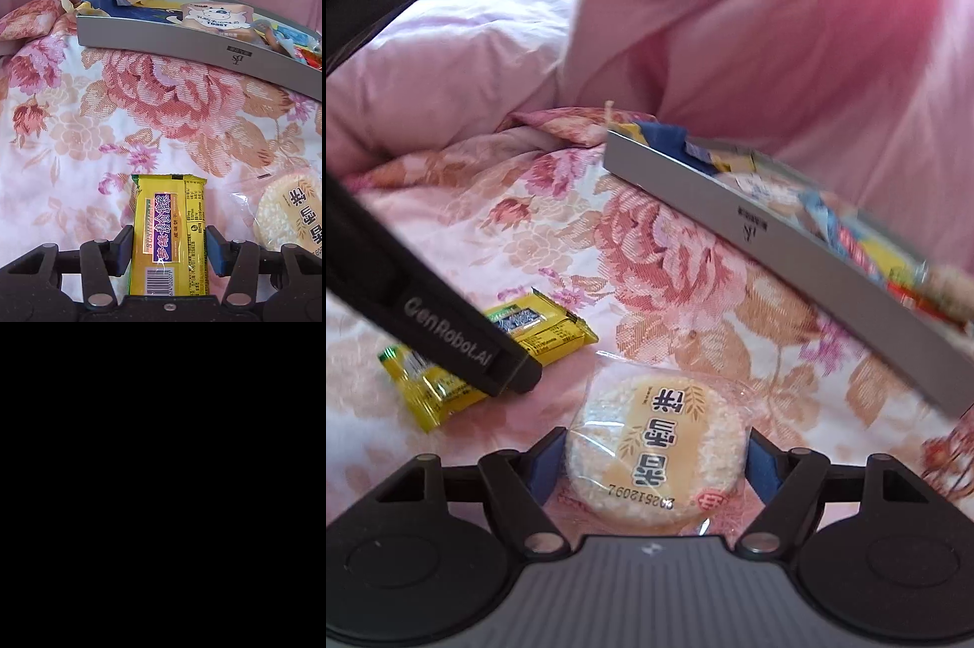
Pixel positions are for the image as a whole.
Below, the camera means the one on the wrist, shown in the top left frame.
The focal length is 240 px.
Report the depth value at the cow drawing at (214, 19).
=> Looks like 9.1 in.
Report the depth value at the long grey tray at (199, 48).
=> Looks like 8.1 in.
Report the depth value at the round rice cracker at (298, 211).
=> Looks like 5.8 in.
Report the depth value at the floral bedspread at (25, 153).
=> Looks like 8.0 in.
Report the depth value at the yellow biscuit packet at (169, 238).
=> Looks like 5.4 in.
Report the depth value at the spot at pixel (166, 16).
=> Looks like 12.2 in.
